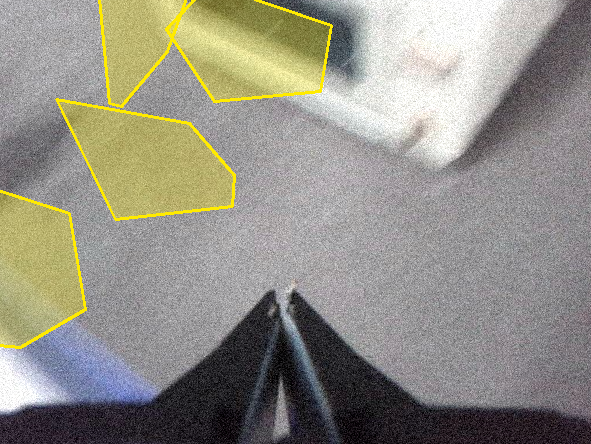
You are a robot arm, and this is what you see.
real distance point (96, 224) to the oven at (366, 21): 0.33 meters.
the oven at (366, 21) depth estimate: 0.38 meters.
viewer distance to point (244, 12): 0.50 meters.
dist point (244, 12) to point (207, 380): 0.47 meters.
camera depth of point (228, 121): 0.56 meters.
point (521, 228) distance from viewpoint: 0.47 meters.
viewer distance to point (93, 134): 0.58 meters.
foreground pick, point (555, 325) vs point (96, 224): Point (555, 325).
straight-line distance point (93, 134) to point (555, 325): 0.50 meters.
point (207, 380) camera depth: 0.09 meters.
